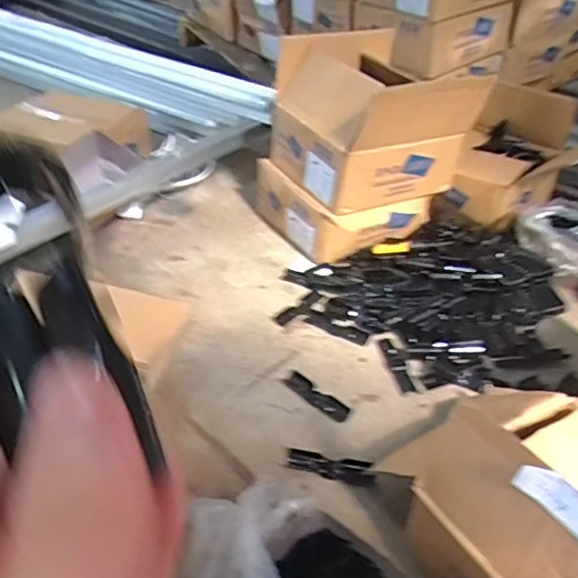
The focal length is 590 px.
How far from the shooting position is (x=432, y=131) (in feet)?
3.972

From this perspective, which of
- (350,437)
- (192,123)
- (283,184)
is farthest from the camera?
(192,123)

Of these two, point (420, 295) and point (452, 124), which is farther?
point (452, 124)

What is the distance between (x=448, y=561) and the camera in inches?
25.29

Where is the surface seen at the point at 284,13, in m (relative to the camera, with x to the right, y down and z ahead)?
(-0.014, -0.796, 1.694)

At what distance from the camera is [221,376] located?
0.969 metres

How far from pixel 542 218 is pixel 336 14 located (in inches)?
30.22

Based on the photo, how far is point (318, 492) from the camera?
812mm

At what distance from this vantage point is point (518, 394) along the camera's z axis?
837 millimetres

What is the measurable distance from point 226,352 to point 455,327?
398 millimetres

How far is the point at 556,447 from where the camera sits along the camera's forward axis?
0.773 metres

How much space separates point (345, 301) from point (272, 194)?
320 mm

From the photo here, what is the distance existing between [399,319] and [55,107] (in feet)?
3.609

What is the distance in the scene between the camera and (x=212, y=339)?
1.035 metres

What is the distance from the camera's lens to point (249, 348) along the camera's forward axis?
40.55 inches

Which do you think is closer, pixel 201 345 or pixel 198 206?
pixel 201 345

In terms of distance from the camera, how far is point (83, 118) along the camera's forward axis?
1520 millimetres

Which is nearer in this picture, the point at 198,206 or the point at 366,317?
the point at 366,317

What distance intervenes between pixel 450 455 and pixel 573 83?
6.033 ft

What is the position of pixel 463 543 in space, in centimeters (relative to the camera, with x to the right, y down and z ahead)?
(18.4, 26.8, 61.7)

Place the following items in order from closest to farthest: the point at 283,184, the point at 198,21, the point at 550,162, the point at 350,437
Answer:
1. the point at 350,437
2. the point at 283,184
3. the point at 550,162
4. the point at 198,21

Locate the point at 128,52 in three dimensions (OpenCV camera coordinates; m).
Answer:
(-0.469, -0.691, 1.710)

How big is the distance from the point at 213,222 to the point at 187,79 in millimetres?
471
